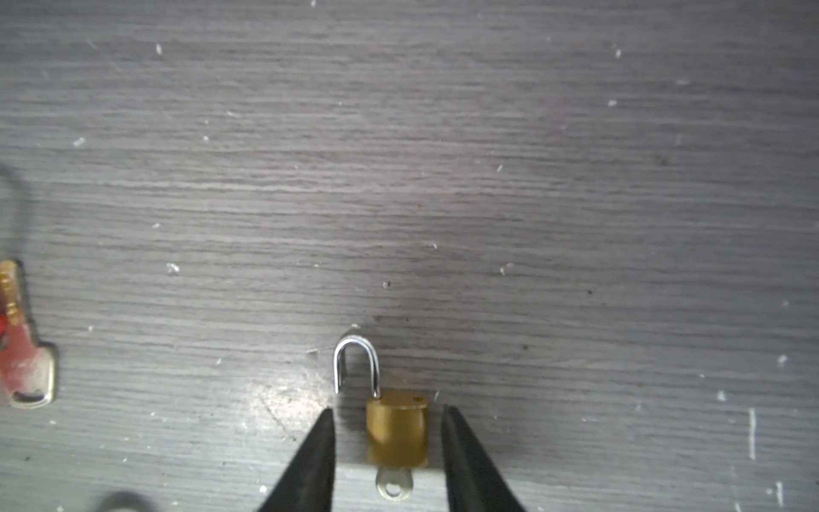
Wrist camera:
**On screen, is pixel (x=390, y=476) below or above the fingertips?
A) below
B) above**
A) below

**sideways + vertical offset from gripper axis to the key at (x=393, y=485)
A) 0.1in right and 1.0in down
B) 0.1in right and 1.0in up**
A) 0.1in right and 1.0in down

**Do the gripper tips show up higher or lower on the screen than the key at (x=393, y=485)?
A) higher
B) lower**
A) higher

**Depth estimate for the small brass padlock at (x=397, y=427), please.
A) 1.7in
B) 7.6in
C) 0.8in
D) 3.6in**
D) 3.6in

